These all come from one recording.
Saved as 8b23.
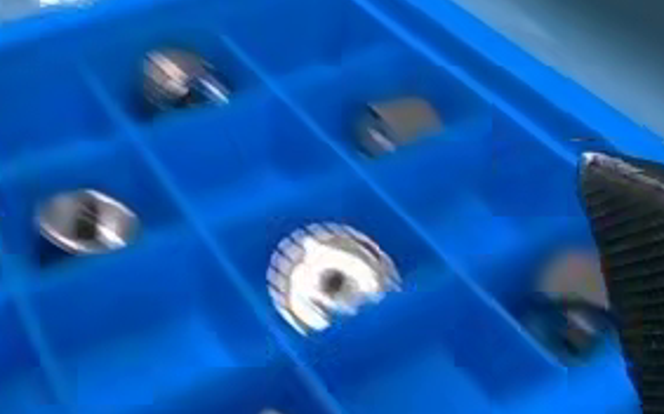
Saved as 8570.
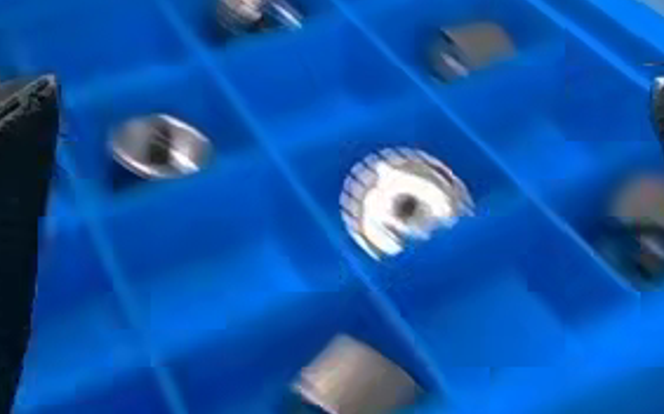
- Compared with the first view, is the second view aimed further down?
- yes
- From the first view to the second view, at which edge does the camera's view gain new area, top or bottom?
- bottom
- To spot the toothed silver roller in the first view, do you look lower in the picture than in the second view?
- yes
